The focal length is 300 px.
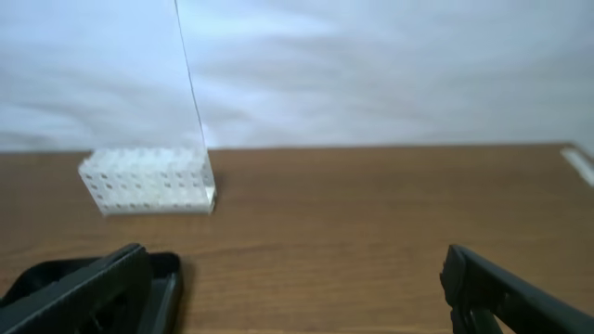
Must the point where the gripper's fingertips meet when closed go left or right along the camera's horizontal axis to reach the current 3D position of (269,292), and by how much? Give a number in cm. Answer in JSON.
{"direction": "left", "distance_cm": 3.2}

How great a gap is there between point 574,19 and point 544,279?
41.7 centimetres

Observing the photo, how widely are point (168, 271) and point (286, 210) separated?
0.634ft

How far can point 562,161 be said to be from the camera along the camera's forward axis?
56.8 cm

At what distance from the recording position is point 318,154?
2.013 ft

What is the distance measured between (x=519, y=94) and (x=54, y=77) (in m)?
0.861

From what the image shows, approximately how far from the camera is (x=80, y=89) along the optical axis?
569 millimetres

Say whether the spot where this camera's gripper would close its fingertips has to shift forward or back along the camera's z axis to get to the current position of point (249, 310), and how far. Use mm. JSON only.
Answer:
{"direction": "forward", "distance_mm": 250}

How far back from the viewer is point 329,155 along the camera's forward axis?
1.999 feet

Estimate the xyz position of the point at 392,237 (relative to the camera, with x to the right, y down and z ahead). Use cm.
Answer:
(13.7, 9.7, 43.2)

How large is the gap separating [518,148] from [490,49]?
22.0cm

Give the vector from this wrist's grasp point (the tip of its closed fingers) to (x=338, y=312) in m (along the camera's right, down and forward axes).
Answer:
(0.048, 0.131, 0.245)

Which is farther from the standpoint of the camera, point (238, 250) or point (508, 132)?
point (508, 132)

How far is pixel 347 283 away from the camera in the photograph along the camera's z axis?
0.374m

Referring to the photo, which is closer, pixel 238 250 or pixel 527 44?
pixel 238 250

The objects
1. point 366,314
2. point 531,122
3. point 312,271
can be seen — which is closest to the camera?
point 366,314

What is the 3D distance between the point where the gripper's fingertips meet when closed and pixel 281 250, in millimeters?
332

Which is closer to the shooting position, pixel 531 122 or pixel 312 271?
pixel 312 271

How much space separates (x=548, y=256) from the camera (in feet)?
1.306

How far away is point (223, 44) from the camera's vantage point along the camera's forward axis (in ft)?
1.716

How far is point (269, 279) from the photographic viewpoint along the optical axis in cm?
38.2

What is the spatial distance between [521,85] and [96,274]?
2.257 feet

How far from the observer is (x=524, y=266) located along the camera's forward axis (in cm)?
38.6

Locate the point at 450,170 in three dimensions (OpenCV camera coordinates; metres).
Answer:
(0.285, 0.001, 0.557)

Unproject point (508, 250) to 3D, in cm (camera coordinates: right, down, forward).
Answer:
(28.7, 10.9, 40.7)

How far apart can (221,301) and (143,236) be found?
173mm

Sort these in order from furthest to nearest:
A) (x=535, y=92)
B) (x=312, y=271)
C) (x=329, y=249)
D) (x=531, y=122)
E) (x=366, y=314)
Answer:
(x=531, y=122) > (x=535, y=92) > (x=329, y=249) > (x=312, y=271) > (x=366, y=314)
